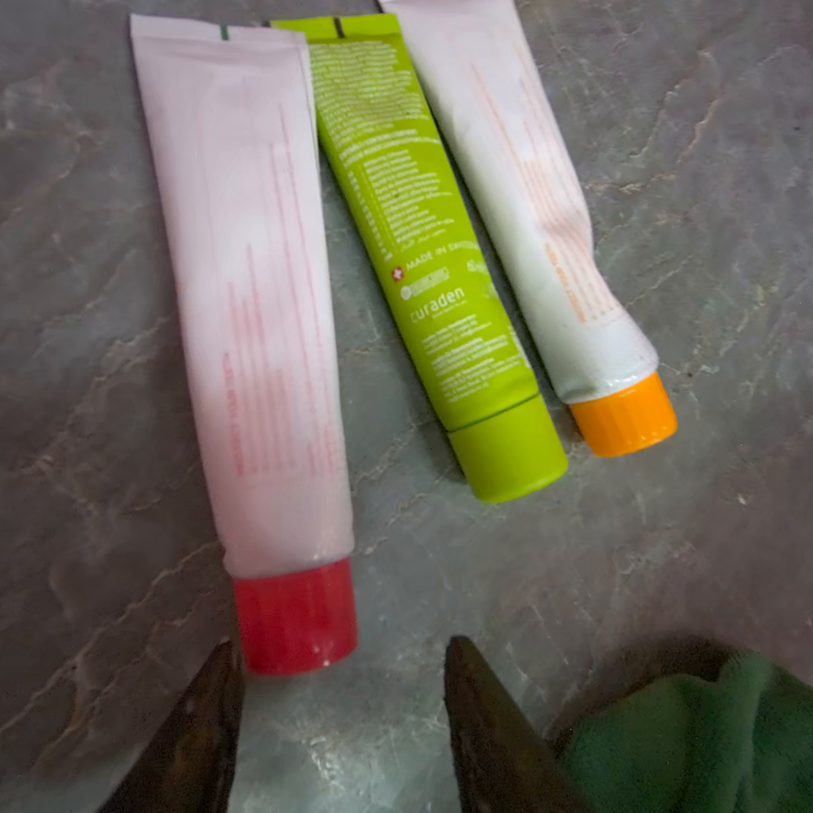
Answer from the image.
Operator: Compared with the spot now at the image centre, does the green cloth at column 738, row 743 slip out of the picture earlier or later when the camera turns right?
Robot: later
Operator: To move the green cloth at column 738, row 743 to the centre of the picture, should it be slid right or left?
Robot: left
